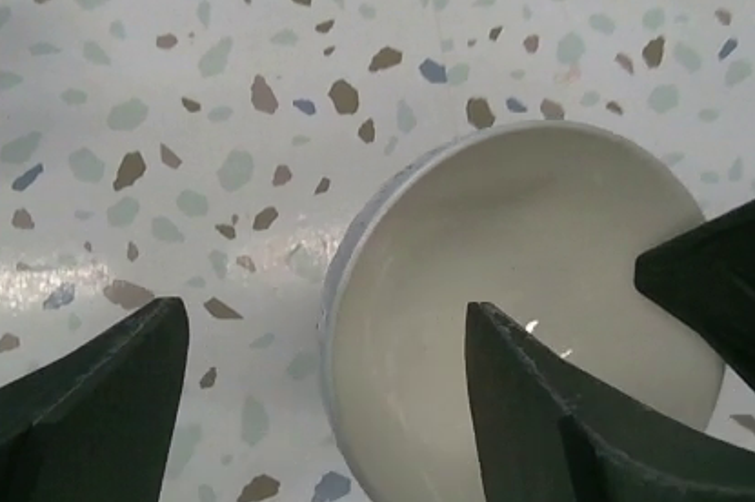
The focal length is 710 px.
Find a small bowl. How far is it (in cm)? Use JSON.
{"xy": [530, 219], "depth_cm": 21.7}
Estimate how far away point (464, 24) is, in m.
0.378
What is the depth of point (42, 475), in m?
0.082
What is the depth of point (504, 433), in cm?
11.4
